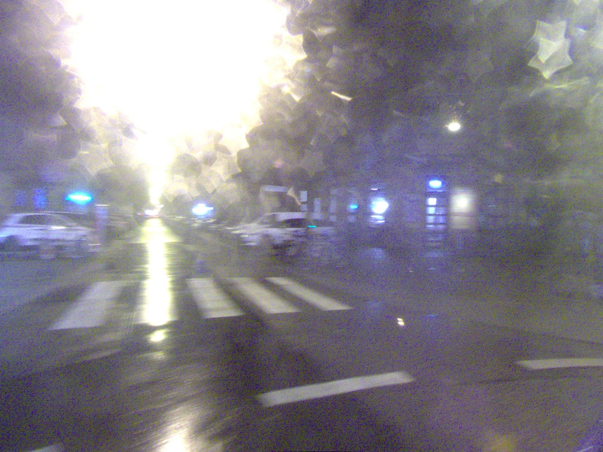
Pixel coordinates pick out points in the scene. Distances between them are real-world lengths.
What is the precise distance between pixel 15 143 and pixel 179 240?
1080 centimetres

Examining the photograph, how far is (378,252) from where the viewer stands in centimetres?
1637

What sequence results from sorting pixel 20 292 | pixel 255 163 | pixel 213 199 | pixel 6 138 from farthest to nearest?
pixel 213 199
pixel 255 163
pixel 6 138
pixel 20 292

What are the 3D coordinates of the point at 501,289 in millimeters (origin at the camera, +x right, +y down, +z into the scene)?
(4509, 1371, 8219)

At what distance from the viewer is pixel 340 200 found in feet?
81.9

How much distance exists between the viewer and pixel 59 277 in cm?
918

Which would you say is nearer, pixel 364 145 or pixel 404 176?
pixel 404 176

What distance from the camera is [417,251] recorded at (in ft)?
55.7

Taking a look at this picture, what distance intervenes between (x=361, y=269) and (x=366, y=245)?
28.6ft

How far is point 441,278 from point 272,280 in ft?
14.5

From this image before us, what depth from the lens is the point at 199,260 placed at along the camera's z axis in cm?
1373

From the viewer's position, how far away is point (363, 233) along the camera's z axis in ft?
72.5

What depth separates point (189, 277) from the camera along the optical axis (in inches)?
383

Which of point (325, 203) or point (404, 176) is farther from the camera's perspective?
point (325, 203)

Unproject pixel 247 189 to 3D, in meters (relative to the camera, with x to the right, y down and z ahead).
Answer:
(-7.17, -4.67, 50.22)

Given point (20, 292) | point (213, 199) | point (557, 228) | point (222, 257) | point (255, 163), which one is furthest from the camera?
point (213, 199)

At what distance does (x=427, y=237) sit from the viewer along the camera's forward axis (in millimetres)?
18679

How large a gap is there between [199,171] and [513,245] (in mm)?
32869

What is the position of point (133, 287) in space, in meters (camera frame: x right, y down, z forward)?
(-3.52, 1.24, 8.08)

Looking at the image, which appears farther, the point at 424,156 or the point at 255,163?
the point at 255,163

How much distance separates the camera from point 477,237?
59.2ft

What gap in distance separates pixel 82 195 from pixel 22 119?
2635cm

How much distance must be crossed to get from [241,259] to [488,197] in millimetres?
13115
